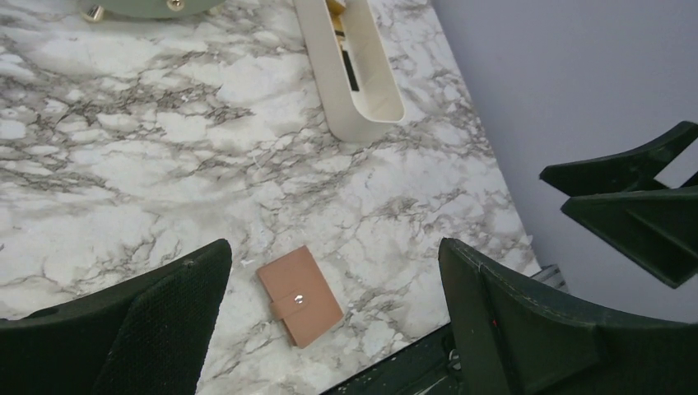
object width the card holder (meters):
0.078
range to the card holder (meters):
0.431
